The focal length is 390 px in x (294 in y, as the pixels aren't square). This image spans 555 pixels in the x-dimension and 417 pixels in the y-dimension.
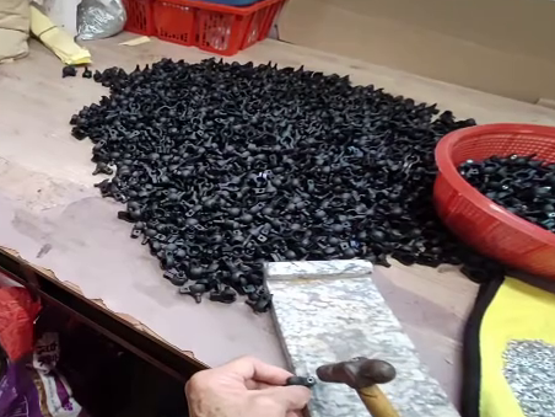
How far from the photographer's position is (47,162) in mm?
478

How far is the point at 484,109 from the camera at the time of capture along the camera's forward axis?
36.73 inches

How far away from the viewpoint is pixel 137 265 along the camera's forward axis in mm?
372

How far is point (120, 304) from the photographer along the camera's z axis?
326 mm

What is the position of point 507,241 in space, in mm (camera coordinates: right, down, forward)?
(211, 50, 467)

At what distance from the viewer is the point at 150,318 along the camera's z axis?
32.4 cm

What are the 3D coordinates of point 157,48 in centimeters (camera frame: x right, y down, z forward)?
(-26.3, -45.1, 88.9)

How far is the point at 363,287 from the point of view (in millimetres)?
416

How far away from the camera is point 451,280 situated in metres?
0.49

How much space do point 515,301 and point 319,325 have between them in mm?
212

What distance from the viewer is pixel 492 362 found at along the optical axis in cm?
37.6

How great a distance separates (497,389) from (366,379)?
166mm

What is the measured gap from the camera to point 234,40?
0.92m

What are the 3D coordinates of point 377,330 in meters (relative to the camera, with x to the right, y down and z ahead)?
(0.086, 0.146, 0.375)

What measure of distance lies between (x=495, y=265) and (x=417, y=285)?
0.349 ft

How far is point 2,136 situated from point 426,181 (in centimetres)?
58.9

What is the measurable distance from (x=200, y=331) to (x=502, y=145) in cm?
51.1
